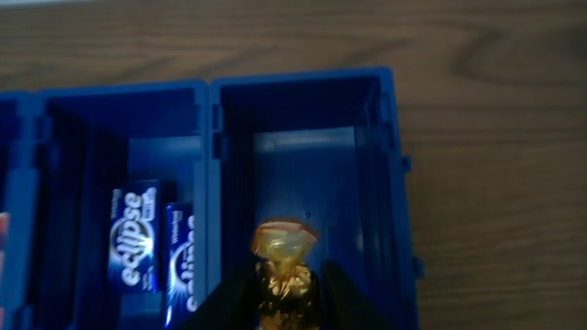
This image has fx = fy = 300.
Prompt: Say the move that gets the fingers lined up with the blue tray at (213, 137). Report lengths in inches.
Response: Left 1.7 inches; up 0.5 inches.

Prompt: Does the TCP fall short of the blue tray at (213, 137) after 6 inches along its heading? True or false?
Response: False.

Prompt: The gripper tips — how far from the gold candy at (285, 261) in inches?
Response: Around 0.6 inches.

